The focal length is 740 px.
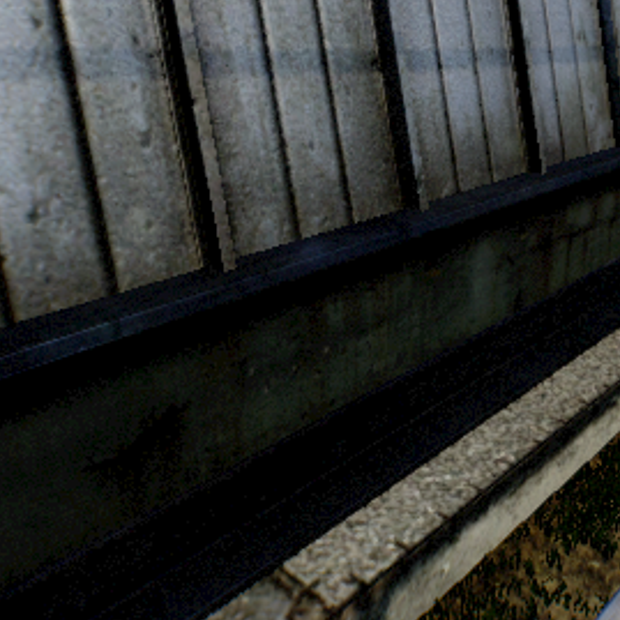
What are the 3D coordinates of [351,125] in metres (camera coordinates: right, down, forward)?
(0.25, -1.10, 4.24)

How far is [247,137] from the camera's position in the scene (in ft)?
12.5

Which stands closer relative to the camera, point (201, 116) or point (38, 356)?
point (38, 356)

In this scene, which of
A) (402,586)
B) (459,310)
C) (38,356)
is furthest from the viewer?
(459,310)

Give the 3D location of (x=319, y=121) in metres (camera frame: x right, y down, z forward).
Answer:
(0.06, -1.08, 4.09)

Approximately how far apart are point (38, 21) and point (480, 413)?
3637 millimetres

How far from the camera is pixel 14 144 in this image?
313cm

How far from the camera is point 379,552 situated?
4.13m

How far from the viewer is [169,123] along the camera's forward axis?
353 cm

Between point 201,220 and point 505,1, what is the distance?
121 inches

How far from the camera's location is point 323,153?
4131mm

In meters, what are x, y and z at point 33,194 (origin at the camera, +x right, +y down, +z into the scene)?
(-1.10, -0.50, 3.19)

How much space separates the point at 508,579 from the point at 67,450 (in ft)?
9.28

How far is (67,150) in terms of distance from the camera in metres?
3.26

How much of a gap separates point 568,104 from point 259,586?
423 centimetres

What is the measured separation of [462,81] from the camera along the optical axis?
485cm

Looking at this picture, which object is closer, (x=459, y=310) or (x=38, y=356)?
(x=38, y=356)

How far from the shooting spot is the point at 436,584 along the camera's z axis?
442 cm

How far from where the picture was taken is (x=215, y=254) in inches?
145

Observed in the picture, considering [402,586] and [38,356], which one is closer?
[38,356]

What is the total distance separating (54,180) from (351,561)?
7.86ft

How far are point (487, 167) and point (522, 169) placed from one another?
17.3 inches

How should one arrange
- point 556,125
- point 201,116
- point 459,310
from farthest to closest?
1. point 556,125
2. point 459,310
3. point 201,116
